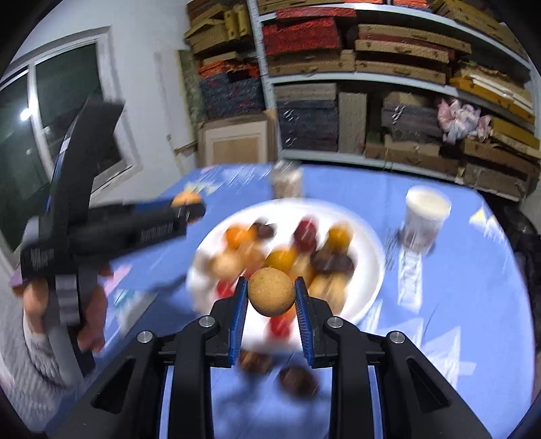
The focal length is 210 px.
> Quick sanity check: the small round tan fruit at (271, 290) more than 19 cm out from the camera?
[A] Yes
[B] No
B
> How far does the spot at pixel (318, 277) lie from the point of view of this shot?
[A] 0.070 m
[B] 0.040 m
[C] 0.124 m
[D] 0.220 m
D
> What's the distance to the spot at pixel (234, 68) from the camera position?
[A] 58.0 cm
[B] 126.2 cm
B
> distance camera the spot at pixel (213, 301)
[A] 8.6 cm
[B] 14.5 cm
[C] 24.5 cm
C
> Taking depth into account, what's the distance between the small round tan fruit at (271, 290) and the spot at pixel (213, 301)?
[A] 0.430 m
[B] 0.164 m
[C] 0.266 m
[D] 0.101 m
B
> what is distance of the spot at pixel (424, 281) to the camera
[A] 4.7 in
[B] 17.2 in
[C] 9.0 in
C
